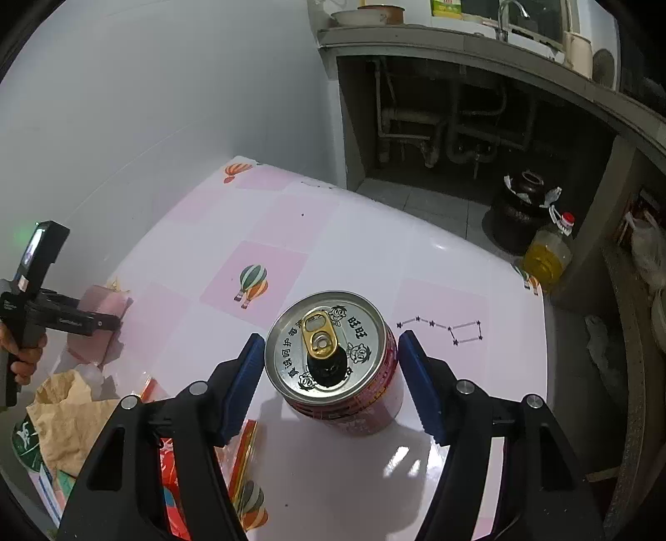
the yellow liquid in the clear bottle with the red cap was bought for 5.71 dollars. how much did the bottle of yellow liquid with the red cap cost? the bottle of yellow liquid cost 5.71 dollars.
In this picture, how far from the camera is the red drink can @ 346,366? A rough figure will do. 10 cm.
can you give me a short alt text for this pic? a robot gripper reaches toward a drink can on a white and pink table with hot air balloon designs, near a kitchen sink.
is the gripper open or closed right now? open
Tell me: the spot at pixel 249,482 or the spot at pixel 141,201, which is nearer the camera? The spot at pixel 249,482.
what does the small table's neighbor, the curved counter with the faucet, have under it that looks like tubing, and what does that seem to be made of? pipes, probably plastic
